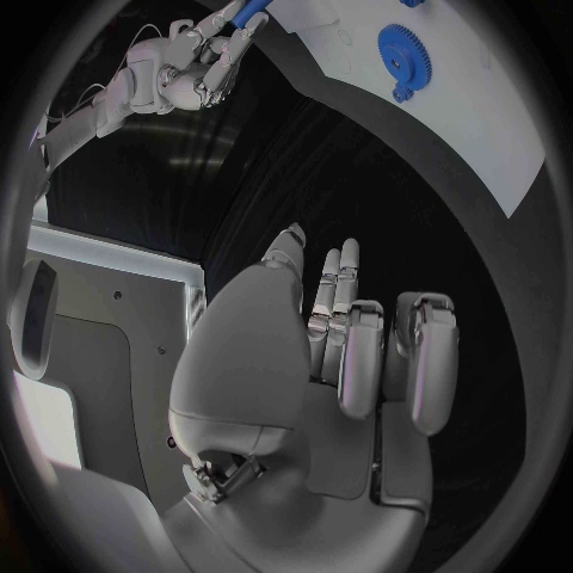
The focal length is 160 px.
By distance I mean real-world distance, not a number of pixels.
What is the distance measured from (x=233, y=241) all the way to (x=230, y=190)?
0.347 meters

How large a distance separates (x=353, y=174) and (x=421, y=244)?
10.77 inches

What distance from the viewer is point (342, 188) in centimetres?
49.0

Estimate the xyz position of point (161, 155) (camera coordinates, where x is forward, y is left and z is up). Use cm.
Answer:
(78.6, 89.5, 74.6)

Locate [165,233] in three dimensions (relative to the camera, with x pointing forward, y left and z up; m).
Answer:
(1.332, 1.253, 0.441)

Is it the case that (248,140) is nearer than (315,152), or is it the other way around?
(315,152)

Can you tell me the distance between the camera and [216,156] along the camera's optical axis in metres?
0.897

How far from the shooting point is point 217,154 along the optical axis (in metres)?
0.886

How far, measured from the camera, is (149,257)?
1373mm

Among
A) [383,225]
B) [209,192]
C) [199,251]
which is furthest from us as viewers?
[199,251]

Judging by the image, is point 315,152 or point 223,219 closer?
point 315,152

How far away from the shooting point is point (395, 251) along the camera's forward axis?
37.6 centimetres

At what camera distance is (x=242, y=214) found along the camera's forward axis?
1.002 meters

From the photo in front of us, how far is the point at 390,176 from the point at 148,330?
6.231ft

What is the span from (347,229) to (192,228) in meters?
1.431

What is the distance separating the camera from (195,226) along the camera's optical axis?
1.324 metres

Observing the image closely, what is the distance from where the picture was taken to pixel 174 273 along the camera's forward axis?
1502 mm

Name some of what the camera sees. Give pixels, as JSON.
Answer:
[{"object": "gear", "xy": [404, 54]}, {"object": "board", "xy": [490, 133]}]
